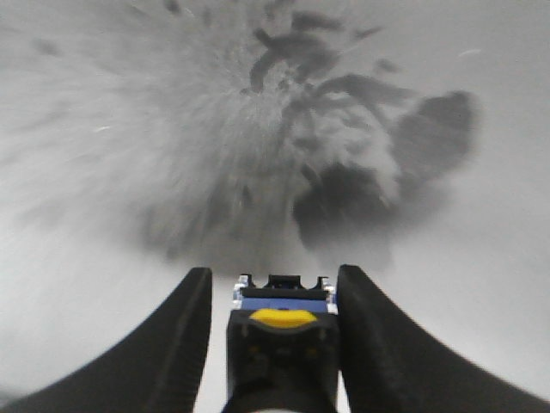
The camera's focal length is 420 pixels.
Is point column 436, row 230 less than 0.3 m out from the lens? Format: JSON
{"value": true}

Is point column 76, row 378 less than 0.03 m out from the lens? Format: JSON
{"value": false}

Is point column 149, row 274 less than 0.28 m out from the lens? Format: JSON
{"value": true}

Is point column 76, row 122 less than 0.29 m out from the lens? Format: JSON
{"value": true}

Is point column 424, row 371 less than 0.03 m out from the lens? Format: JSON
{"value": false}

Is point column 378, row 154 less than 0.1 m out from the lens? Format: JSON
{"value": false}

